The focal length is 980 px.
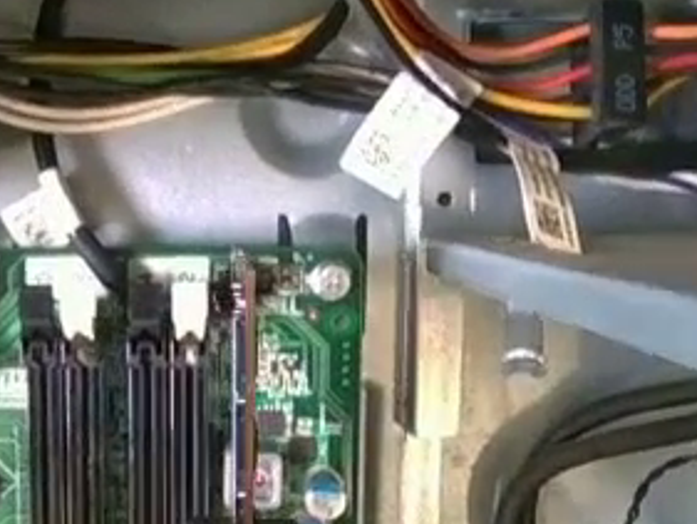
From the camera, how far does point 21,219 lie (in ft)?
0.644

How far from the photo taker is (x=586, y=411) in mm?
222

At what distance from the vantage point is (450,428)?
0.696ft

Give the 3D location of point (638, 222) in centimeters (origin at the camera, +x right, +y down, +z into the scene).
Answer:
(5.8, -0.8, 21.2)

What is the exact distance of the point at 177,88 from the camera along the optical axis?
190mm

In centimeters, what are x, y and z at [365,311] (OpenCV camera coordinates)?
(0.3, 1.1, 21.1)

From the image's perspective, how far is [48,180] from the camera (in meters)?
0.188

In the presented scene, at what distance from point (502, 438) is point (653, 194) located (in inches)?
2.39

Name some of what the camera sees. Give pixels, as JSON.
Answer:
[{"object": "ram", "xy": [244, 396]}]

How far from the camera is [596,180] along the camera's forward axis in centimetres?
20.8

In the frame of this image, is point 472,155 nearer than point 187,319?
No

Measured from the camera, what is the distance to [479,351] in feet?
0.726

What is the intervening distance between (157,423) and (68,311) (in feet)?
0.103

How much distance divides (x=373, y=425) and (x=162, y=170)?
71mm

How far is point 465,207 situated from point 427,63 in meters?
0.049

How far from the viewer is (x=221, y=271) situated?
0.197 m

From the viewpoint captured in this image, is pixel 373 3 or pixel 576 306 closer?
pixel 576 306

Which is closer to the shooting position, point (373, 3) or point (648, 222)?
point (373, 3)
